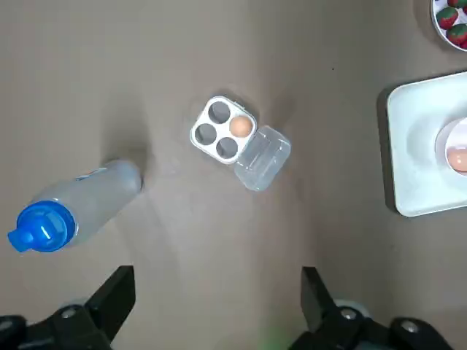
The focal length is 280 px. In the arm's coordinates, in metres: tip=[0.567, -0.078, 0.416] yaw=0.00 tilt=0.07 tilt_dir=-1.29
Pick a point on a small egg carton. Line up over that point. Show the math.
Small egg carton: at (223, 130)
Where the gripper would land: (229, 163)
Offset right in the image ≈ -0.010 m
Offset up in the image ≈ 0.065 m
Image right, in the arm's axes = (cos(yaw), sin(yaw)) = (cos(0.00), sin(0.00)) = (1.000, 0.000)
Image up, in the arm's axes = (-sin(yaw), cos(yaw)) = (0.000, 1.000)
Move = offset right * image right + offset up * image up = -0.010 * (1.000, 0.000) + 0.065 * (0.000, 1.000) = (-0.010, 0.065) m
New position = tip + move = (0.567, -0.078) + (-0.010, 0.065) = (0.557, -0.013) m
Distance to move = sqrt((-0.010)^2 + 0.065^2) = 0.066 m
Lined up to begin with (within 0.02 m)? 0.066 >= 0.02, so no
